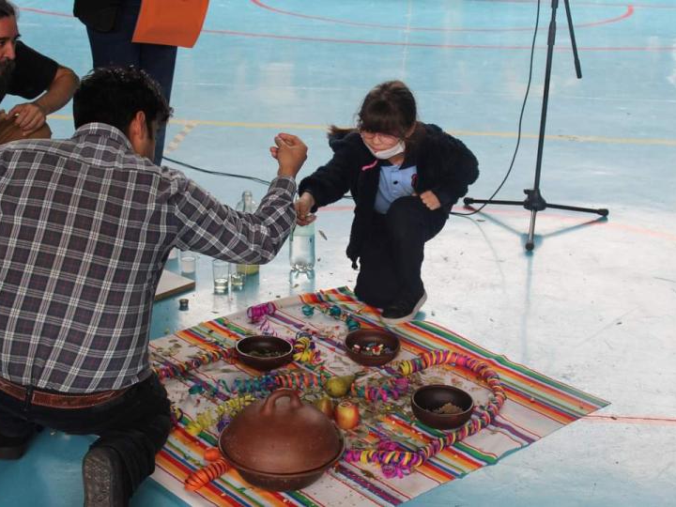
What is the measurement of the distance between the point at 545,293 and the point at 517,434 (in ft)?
3.85

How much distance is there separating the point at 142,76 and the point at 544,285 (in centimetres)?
214

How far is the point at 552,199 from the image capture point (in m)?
5.05

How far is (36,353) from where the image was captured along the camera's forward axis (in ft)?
7.54

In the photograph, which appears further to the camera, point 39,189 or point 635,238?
point 635,238

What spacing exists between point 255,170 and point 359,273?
1705mm

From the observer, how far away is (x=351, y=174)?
145 inches

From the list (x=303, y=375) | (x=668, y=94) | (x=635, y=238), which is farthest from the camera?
(x=668, y=94)

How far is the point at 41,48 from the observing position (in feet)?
29.1

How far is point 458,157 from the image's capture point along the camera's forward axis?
11.7 ft

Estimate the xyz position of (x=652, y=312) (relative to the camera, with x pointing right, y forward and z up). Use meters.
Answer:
(1.26, 3.69, -0.24)

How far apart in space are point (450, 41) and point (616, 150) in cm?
469

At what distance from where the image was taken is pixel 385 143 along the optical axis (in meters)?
3.41

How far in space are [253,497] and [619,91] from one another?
636 cm

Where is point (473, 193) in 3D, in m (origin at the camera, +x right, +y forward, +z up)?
(0.75, 5.10, 0.33)

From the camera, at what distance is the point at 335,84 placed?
25.8 feet

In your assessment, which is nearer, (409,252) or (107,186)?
(107,186)

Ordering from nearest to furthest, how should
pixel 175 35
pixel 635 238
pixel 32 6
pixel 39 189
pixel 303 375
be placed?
pixel 39 189 < pixel 303 375 < pixel 175 35 < pixel 635 238 < pixel 32 6

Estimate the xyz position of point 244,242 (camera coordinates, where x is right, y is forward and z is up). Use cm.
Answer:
(-25, 246, 3)

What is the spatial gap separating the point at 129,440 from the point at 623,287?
2.35 metres

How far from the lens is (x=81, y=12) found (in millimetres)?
3764

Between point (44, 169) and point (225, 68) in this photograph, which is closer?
point (44, 169)

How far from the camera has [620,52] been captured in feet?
32.2
